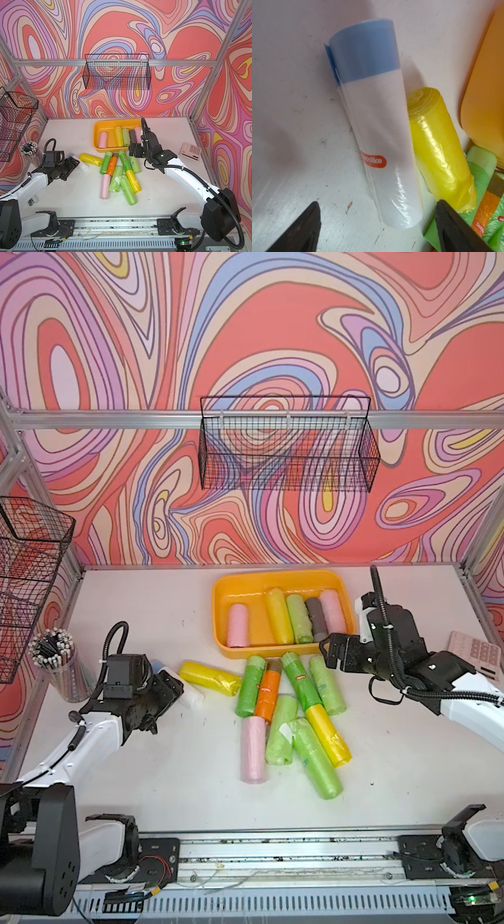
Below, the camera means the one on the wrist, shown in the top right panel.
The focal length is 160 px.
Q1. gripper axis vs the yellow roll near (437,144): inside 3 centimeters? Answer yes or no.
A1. no

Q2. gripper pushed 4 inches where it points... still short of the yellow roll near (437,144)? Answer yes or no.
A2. no

